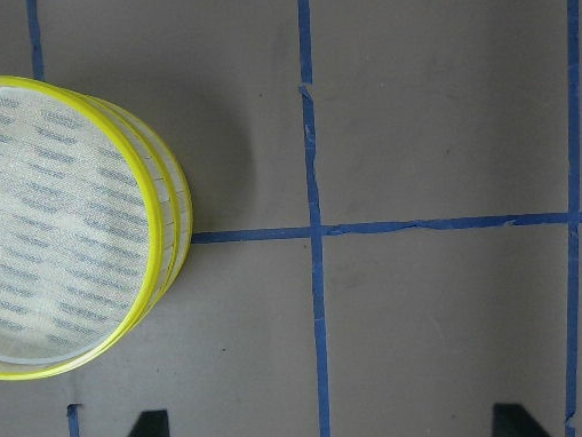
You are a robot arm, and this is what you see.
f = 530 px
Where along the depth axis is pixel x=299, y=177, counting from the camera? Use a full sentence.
In this image, the depth of pixel x=299, y=177 is roughly 49 cm.

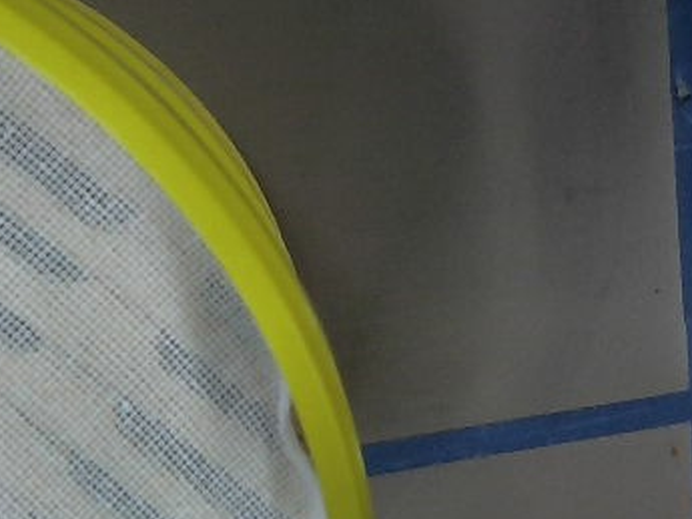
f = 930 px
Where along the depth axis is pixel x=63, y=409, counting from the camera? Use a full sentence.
In this image, the depth of pixel x=63, y=409 is roughly 17 cm.

